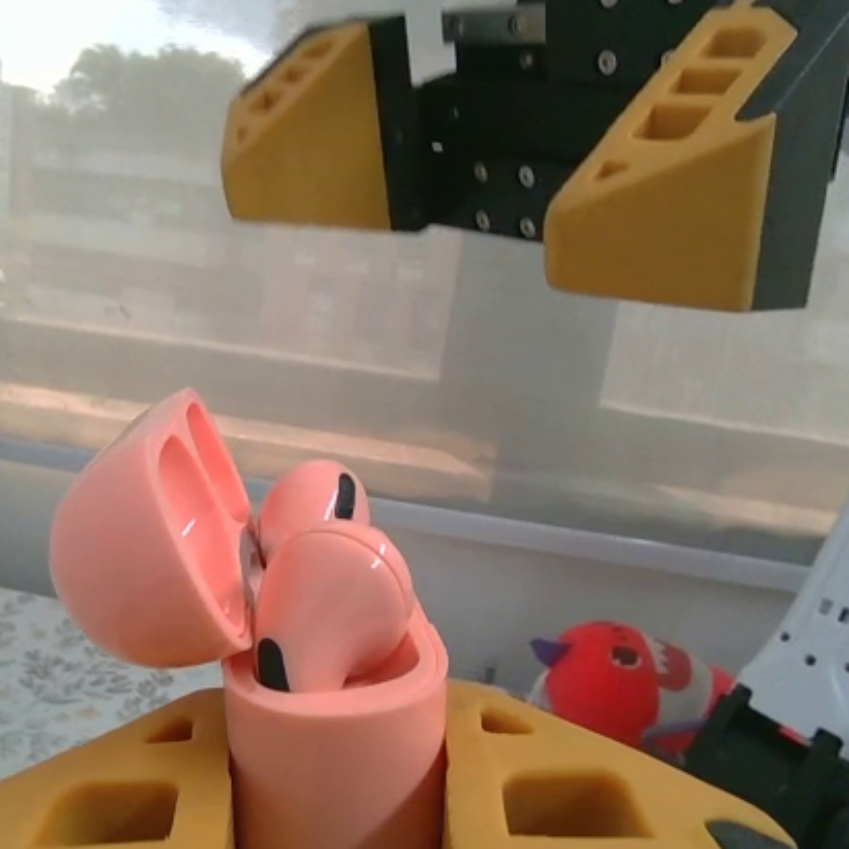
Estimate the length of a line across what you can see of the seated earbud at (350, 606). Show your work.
Real span: about 1.5 cm
Opposite edges: (257, 606), (414, 606)
Span in pixels = 414 - 257 = 157 px
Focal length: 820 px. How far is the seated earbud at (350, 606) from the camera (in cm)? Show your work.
Distance from the camera = focal length * real span / span in pixels = 820 * 1.5 / 157 = 7.8 cm
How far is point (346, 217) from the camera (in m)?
0.234
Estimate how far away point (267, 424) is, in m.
0.823
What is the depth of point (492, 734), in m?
0.080
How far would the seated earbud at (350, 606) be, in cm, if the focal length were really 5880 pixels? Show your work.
Distance from the camera = focal length * real span / span in pixels = 5880 * 1.5 / 157 = 56.2 cm
